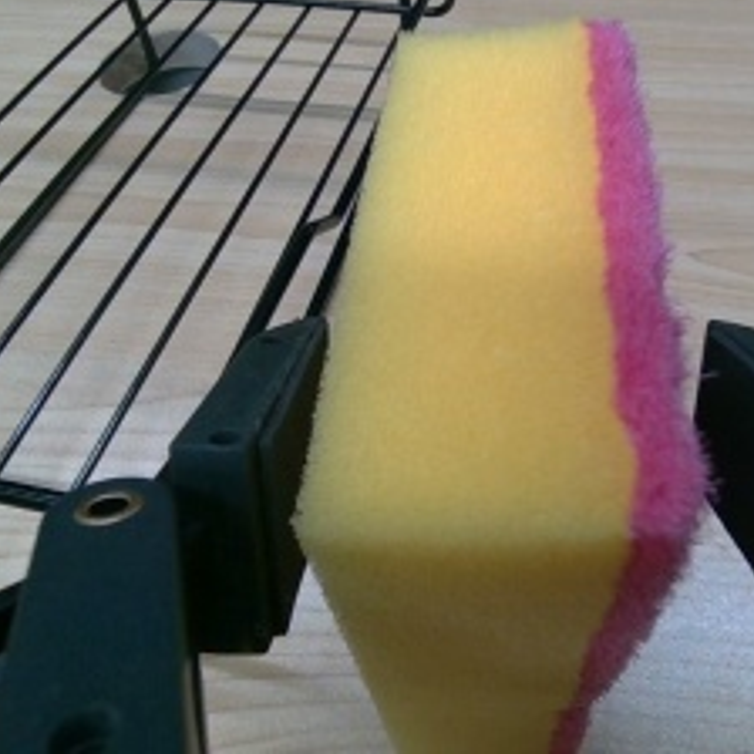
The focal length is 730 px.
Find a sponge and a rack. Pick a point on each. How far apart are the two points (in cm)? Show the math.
Sponge: pixel (506, 486), depth ~ 5.2 cm
Rack: pixel (1, 358), depth ~ 20.2 cm
Gap across the image ~ 12.9 cm
Depth gap = 20.2 - 5.2 = 15.0 cm
Total distance = sqrt(gap across the image**2 + depth gap**2) = sqrt(12.9**2 + 15.0**2) = 19.8 cm
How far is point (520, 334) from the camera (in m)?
0.061
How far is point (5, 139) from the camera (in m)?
0.267
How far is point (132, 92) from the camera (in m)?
0.275
